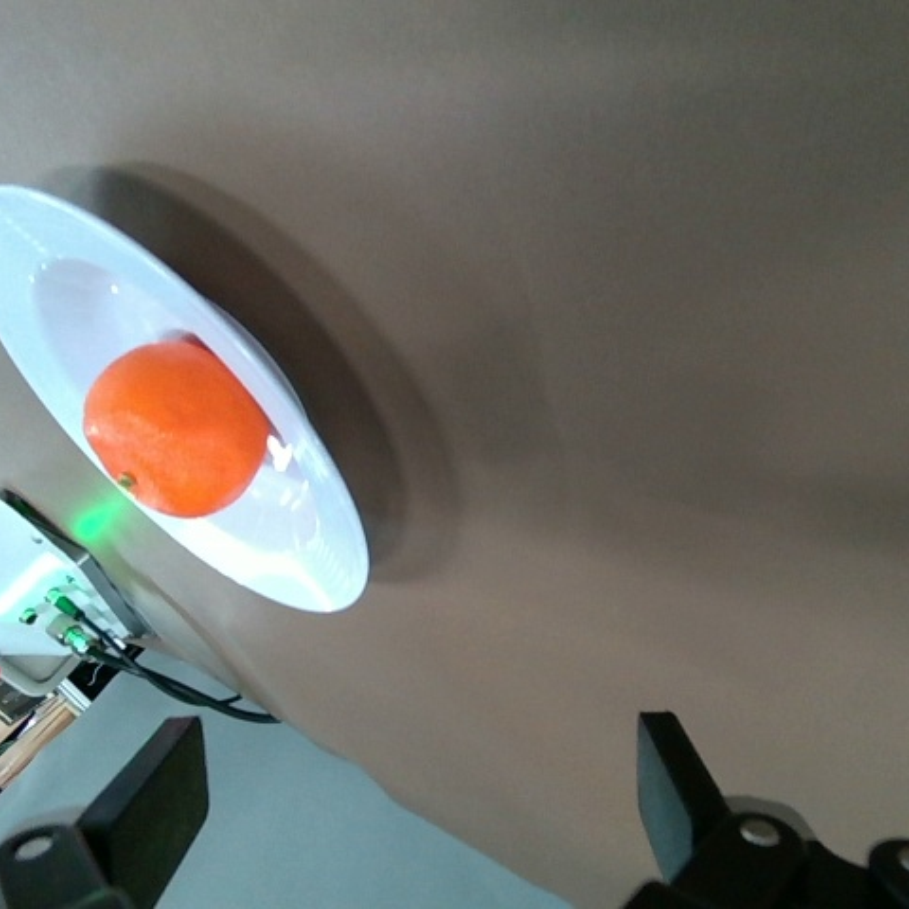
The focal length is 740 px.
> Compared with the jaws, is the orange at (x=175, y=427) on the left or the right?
My answer: left.
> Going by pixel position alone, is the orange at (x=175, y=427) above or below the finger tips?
In the camera image, the orange at (x=175, y=427) is above the finger tips.
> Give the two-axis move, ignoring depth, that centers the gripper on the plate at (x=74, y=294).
Move 152 mm to the left and 111 mm up to align with the plate at (x=74, y=294).
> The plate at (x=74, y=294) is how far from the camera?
The depth is 301 mm.
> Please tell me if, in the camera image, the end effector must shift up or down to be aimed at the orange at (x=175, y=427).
Should be up.
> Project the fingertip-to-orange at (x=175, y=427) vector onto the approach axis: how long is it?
Roughly 121 mm.
